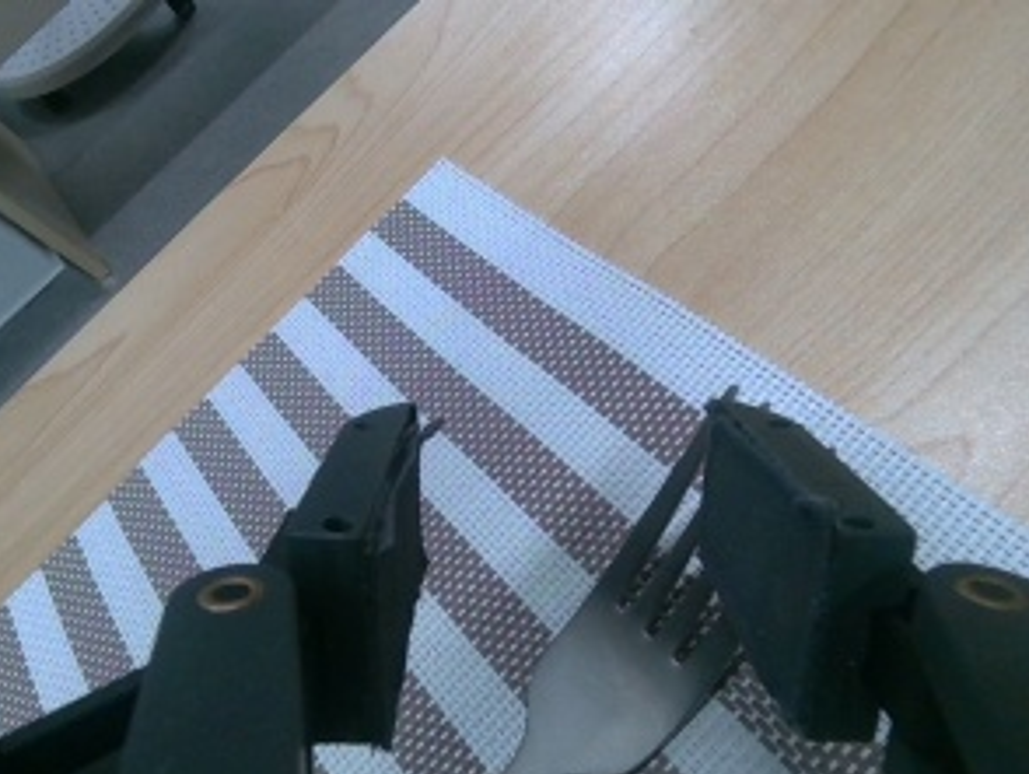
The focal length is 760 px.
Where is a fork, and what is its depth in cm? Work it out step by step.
Location: (638, 660)
Opposite edges: (567, 626), (694, 713)
Apparent span = √((694 − 567)² + (713 − 626)²) = 154 px
Physical span ≈ 2.3 cm
Depth = focal length × physical span / apparent span = 760 × 2.3 / 154 = 11.4 cm
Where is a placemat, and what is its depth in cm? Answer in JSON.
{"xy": [474, 320], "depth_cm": 16.2}
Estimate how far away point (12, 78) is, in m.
1.459
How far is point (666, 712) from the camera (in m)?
0.115
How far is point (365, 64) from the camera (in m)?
0.217
